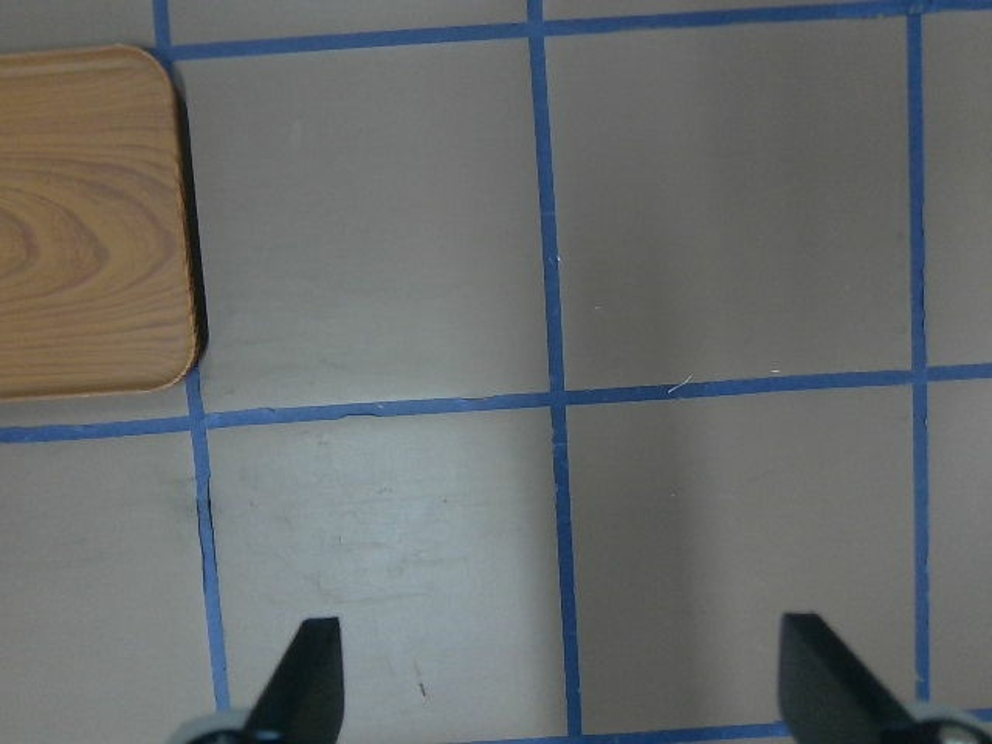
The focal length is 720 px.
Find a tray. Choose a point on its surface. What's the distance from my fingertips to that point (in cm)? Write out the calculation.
Where the fingertips would meet: pixel (555, 632), depth ~ 16.0 cm
Tray: pixel (86, 219), depth ~ 46.6 cm
Ahead = object depth - fingertip depth = 46.6 - 16.0 = 30.6 cm
Right of the fingertips ~ -28.4 cm
Down from the fingertips ~ -15.7 cm
Total distance = sqrt(ahead**2 + right**2 + down**2) = sqrt(30.6**2 + (-28.4)**2 + (-15.7)**2) = 44.6 cm
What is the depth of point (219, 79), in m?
0.463
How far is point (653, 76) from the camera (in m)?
0.462
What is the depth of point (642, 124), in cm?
46.4
